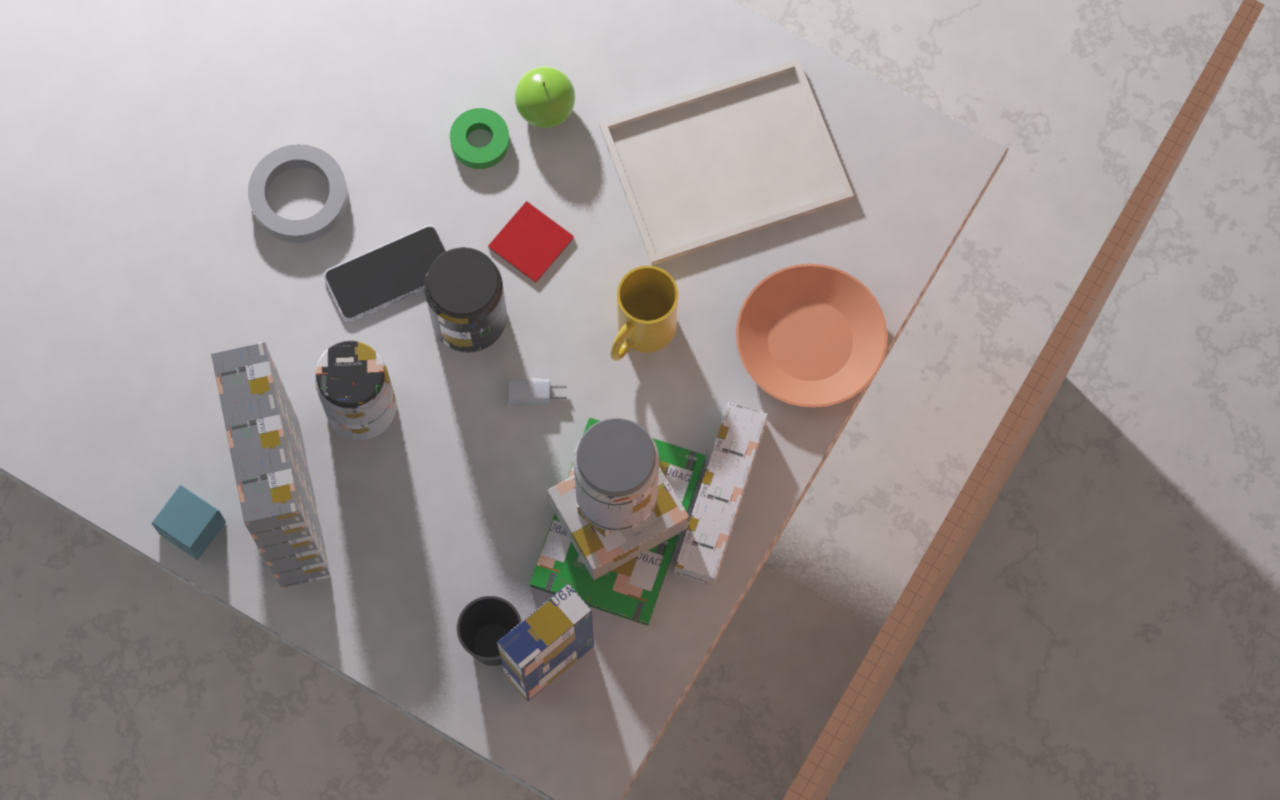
Checking: how far is the block near (188, 522) from my camera right now?
a. 9.3 feet
b. 4.8 feet
Answer: a. 9.3 feet
Along the viewing direction, how far away is the point at (280, 442)?
a. 4.5 feet
b. 8.6 feet
c. 16.4 feet
Answer: b. 8.6 feet
Distance from the block near (188, 522) to the point at (280, 442)?
a. 1.5 feet
b. 0.9 feet
Answer: b. 0.9 feet
Which is the closer of the two, the point at (900, 356) or the point at (287, 514)?
a. the point at (900, 356)
b. the point at (287, 514)
Answer: b. the point at (287, 514)
I'd like the distance from the camera to the phone near (384, 273).
a. 5.0 feet
b. 36.6 feet
c. 9.7 feet
d. 18.9 feet
Answer: c. 9.7 feet
How far back from the lens is the point at (788, 517)?
a. 9.5 feet
b. 30.0 feet
c. 5.3 feet
d. 16.9 feet
Answer: a. 9.5 feet
distance from the point at (741, 174) to the plug near (531, 392)?
a. 2.4 feet
b. 1.7 feet
c. 1.2 feet
Answer: c. 1.2 feet
How far does the camera sit from the plug near (531, 392)?
a. 16.6 feet
b. 9.6 feet
c. 3.2 feet
d. 5.5 feet
Answer: b. 9.6 feet
